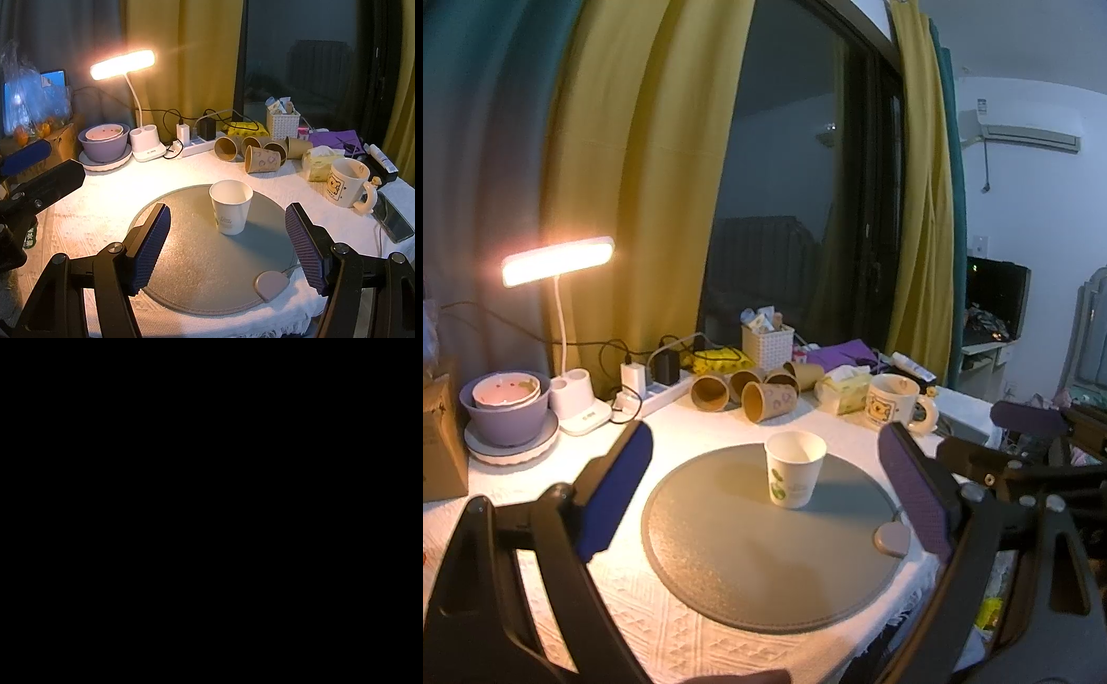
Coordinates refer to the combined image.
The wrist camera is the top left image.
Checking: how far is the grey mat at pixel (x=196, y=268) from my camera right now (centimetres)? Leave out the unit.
30.7
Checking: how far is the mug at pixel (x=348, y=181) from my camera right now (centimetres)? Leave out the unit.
36.9
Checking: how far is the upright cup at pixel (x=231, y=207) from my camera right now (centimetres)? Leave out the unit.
32.3
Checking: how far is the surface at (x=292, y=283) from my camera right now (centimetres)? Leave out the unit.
27.1
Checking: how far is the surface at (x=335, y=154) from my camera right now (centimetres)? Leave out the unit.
48.8
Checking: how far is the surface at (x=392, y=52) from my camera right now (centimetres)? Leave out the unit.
64.7
